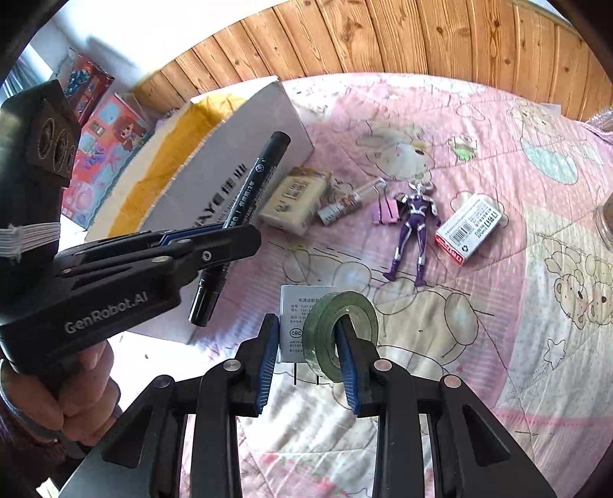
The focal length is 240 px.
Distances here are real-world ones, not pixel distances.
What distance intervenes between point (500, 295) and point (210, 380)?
0.216 m

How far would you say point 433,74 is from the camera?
30.0cm

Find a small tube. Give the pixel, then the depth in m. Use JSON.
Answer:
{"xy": [346, 204], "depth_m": 0.237}

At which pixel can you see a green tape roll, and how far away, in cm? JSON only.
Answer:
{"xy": [315, 337], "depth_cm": 10.4}

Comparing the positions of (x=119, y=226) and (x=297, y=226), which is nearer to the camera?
(x=297, y=226)

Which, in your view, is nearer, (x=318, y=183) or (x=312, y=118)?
(x=318, y=183)

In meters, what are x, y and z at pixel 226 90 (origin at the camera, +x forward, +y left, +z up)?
(0.257, 0.112, 0.237)

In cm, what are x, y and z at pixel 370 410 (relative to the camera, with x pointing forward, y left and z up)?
(6.3, -2.1, -4.9)

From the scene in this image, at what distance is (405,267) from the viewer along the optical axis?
0.196 meters

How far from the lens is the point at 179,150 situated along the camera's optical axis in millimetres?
342

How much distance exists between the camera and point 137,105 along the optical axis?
0.566m

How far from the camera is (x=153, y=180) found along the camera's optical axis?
32.5 cm

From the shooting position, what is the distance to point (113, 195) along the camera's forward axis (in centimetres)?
27.5

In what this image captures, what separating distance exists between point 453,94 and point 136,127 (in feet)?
3.140

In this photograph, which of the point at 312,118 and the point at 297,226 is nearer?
the point at 297,226

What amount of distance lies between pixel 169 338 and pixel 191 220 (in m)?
0.136

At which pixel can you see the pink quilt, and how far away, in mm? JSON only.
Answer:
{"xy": [498, 306], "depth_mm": 148}

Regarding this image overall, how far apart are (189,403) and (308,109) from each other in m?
0.433

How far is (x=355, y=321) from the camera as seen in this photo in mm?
119

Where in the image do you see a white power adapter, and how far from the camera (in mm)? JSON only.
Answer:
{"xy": [295, 326], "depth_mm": 116}

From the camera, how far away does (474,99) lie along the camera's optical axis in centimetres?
24.3
